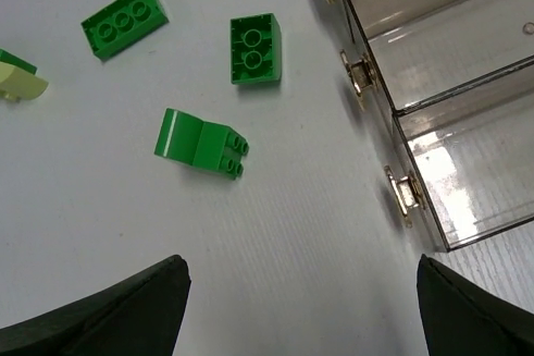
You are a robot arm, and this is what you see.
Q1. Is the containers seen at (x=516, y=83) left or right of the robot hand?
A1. Right.

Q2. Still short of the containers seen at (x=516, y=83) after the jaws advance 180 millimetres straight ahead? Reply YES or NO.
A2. NO

